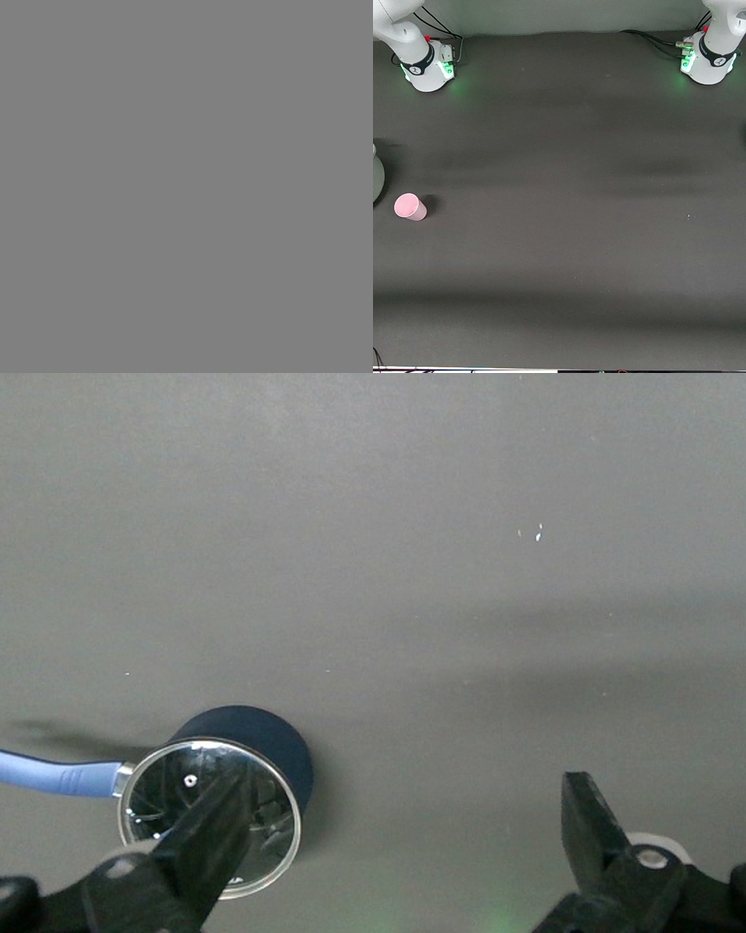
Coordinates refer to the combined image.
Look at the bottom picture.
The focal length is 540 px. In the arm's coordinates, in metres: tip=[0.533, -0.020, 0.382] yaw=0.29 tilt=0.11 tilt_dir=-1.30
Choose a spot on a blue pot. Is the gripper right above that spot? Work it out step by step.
Blue pot: pixel (263, 740)
Going straight down, the gripper lands at: (430, 590)
Error right in the picture ≈ -0.169 m
Error up in the picture ≈ -0.140 m
Picture right, in the arm's axes = (cos(yaw), sin(yaw)) = (cos(0.29), sin(0.29)) = (0.958, 0.286)
Picture up, in the arm's axes = (-sin(yaw), cos(yaw)) = (-0.286, 0.958)
Move = error right × picture right + error up × picture up = -0.169 × (0.958, 0.286) + (-0.140) × (-0.286, 0.958) = (-0.122, -0.182) m
Goal = tip + move = (0.533, -0.020) + (-0.122, -0.182) = (0.411, -0.202) m
Distance to move = √((-0.122)² + (-0.182)²) = 0.219 m
Lined up (within 0.02 m)? 0.219 ≥ 0.02, so no
